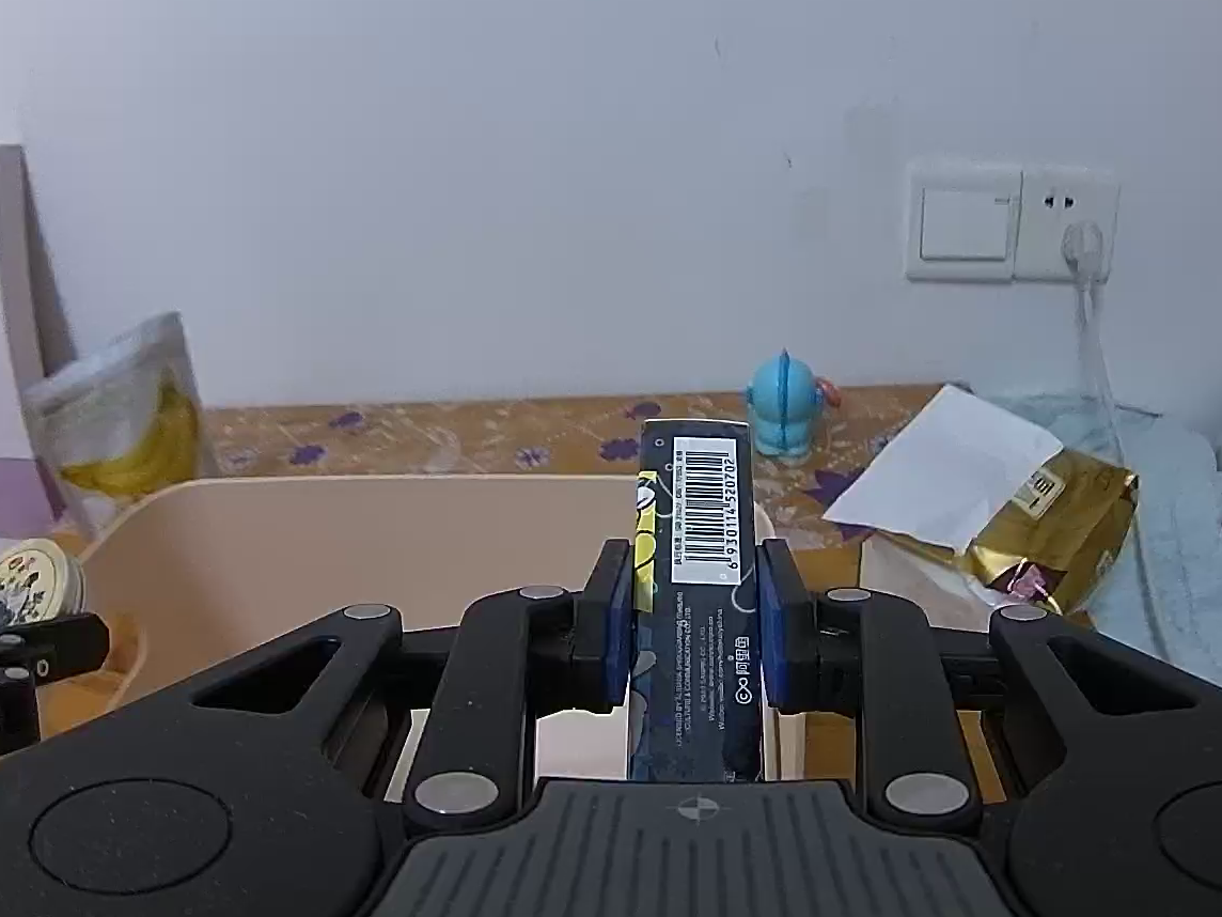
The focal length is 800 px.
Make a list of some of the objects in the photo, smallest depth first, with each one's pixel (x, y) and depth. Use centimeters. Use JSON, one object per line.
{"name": "beige plastic bin", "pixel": [207, 572], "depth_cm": 33.3}
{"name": "gold foil bag", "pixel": [1051, 543], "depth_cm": 34.1}
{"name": "blue toy figurine", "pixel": [784, 397], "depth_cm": 51.3}
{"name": "white power cable", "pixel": [1083, 243], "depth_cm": 54.7}
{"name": "white wall socket", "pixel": [1052, 198], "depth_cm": 55.2}

